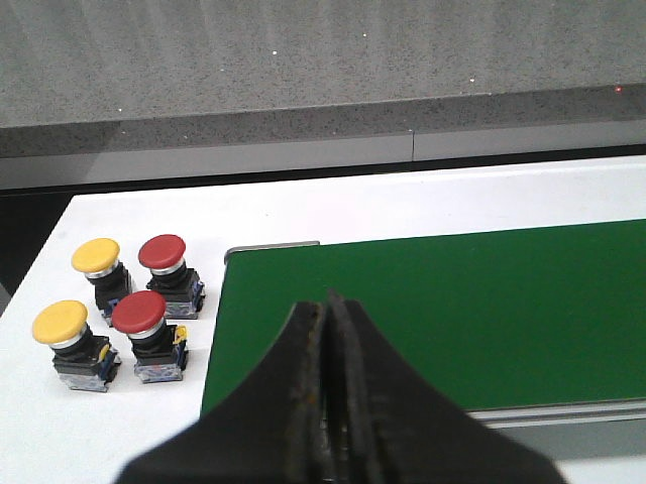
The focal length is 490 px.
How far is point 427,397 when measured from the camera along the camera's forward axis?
66 mm

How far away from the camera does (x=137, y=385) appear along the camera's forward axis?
1.305 ft

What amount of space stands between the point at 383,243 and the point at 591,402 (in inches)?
7.00

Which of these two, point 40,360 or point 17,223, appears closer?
point 40,360

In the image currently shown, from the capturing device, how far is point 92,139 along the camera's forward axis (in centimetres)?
56.4

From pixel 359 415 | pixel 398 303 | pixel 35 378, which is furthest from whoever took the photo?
pixel 35 378

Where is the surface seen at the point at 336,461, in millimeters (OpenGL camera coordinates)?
(2, -42, -86)

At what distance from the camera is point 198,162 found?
1.935 ft

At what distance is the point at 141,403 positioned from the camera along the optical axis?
0.385 meters

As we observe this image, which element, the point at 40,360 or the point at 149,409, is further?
the point at 40,360

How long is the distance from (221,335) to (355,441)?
0.980 ft

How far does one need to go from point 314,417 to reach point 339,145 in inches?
20.44

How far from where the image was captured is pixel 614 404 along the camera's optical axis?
0.945ft

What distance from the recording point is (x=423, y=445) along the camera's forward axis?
0.176ft

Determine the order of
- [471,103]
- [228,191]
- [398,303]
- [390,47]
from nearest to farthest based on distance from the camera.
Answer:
[398,303] < [471,103] < [228,191] < [390,47]

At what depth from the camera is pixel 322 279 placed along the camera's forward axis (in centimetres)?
37.8

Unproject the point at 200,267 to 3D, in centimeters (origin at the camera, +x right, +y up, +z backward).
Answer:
(-12.4, -4.8, -49.6)

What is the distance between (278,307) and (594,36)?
52.1 cm

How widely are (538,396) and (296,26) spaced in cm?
59.7

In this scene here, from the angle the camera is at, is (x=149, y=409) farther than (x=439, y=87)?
No

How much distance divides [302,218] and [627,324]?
0.317m

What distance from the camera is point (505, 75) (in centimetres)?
54.7

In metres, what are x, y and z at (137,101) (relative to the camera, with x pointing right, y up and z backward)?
(-0.214, 0.136, -0.572)
